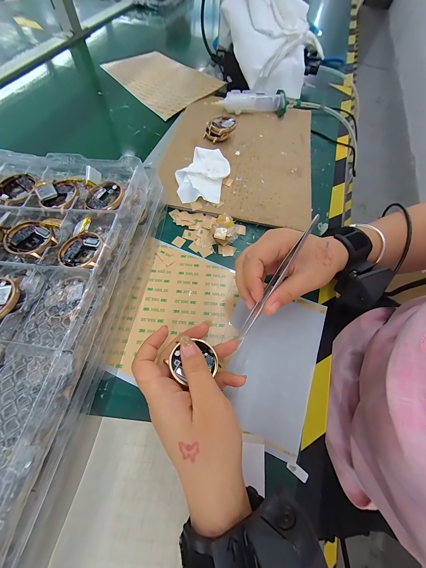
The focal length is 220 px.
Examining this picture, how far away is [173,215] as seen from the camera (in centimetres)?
32.7

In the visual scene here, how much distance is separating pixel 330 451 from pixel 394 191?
5.762ft

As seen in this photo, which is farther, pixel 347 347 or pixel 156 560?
pixel 347 347

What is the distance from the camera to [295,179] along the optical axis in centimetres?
36.5

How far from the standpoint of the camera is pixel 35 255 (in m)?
0.218

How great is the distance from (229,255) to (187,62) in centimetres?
250.9

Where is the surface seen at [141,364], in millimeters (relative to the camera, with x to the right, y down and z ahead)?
(-60, 68, 183)

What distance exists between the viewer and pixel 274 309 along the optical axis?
196 millimetres

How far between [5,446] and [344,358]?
1.244 feet

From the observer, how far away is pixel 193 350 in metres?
0.185

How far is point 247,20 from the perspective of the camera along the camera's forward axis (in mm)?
417

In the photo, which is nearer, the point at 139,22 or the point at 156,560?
the point at 156,560

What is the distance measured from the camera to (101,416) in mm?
210

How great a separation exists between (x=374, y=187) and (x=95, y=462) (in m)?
1.887

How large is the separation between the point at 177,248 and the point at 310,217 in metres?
0.208

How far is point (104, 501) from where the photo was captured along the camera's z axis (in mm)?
182

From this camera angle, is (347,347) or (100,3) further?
(100,3)

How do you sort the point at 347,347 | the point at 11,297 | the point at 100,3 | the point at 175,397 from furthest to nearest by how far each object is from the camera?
the point at 100,3, the point at 347,347, the point at 11,297, the point at 175,397

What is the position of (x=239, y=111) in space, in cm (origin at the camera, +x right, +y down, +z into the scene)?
(5.2, -34.2, 43.1)

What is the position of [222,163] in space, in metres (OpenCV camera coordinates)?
(0.015, -0.196, 0.355)

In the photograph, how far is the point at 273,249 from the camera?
0.199 metres

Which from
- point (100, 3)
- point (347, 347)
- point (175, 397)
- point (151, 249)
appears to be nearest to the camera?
point (175, 397)

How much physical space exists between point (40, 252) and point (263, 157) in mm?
362
